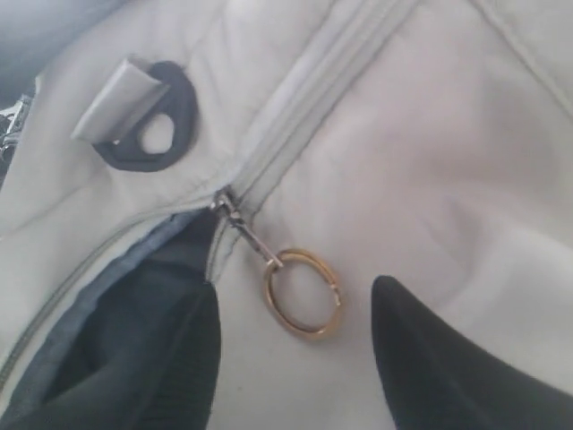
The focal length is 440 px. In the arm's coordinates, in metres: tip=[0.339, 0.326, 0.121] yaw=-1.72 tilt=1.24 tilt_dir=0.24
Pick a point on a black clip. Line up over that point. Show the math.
Black clip: at (153, 130)
Spot straight below the gripper: (368, 354)
Offset right in the picture ~ -0.030 m
Offset up in the picture ~ 0.070 m
Picture right, in the arm's axes = (cos(yaw), sin(yaw)) = (cos(-1.72), sin(-1.72)) = (-0.149, -0.989)
Picture up, in the arm's axes = (-sin(yaw), cos(yaw)) = (0.989, -0.149)
Move = offset right * picture right + offset up * picture up = -0.030 * (-0.149, -0.989) + 0.070 * (0.989, -0.149) = (0.074, 0.019) m
New position = tip + move = (0.339, 0.326) + (0.074, 0.019) = (0.413, 0.345) m
Length of the move = sqrt(0.074**2 + 0.019**2) = 0.076 m
Lined up already (within 0.02 m)? 0.076 >= 0.02, so no
